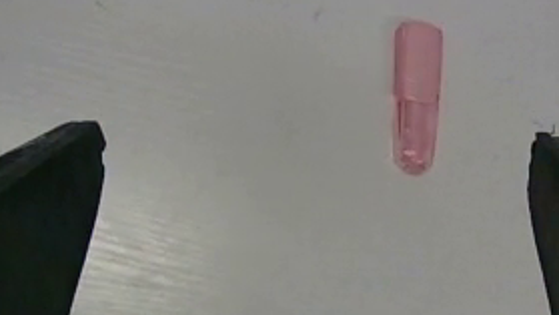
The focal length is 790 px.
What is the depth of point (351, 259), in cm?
40.4
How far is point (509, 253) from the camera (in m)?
0.43
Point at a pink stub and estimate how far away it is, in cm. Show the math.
Position in the image: (419, 43)
Endpoints: (413, 173), (419, 23)
Apparent size = sqrt((419 - 413)^2 + (173 - 23)^2) = 150 px
Actual size ≈ 8.5 cm
Depth = focal length * actual size / apparent size = 790 * 8.5 / 150 = 44.8 cm
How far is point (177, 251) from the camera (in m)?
0.38
